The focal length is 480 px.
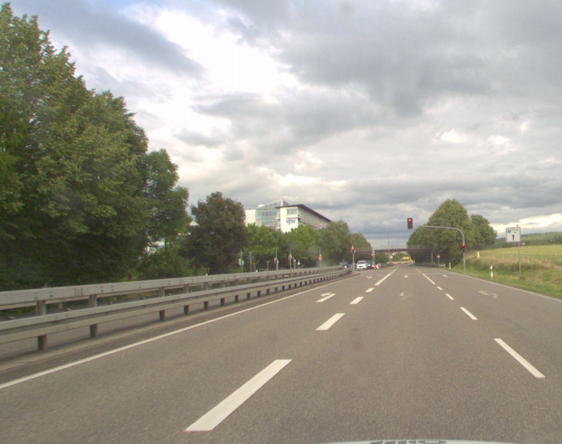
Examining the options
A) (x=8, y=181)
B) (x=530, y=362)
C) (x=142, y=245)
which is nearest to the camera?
(x=530, y=362)

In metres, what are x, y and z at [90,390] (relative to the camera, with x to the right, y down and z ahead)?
(-2.21, 2.06, 6.49)

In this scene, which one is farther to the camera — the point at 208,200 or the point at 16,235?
the point at 208,200

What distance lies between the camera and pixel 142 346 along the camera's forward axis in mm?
9704

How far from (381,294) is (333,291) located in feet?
12.9

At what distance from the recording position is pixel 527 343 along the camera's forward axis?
24.6ft

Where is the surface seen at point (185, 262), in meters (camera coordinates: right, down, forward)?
(-7.45, 3.51, 43.98)

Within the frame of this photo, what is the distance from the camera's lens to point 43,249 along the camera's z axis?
2957cm

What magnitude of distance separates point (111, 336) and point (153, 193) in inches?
1073

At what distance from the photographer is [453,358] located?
660 cm

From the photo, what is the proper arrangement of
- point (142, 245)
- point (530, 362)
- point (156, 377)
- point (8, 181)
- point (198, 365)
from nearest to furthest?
point (530, 362) < point (156, 377) < point (198, 365) < point (8, 181) < point (142, 245)

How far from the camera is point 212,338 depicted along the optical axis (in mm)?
10319

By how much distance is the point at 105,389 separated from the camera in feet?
21.5

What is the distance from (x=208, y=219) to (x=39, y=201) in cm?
2439

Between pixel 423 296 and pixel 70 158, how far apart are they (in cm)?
1730

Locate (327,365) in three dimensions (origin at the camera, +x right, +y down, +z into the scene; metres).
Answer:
(0.71, 2.05, 6.84)

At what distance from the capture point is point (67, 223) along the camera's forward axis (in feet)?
84.9

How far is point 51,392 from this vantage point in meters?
6.52

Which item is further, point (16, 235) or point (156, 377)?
point (16, 235)

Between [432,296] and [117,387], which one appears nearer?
[117,387]

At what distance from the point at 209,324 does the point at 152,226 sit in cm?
2256

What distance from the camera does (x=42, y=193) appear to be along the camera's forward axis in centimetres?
2438

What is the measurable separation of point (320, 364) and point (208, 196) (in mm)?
44824
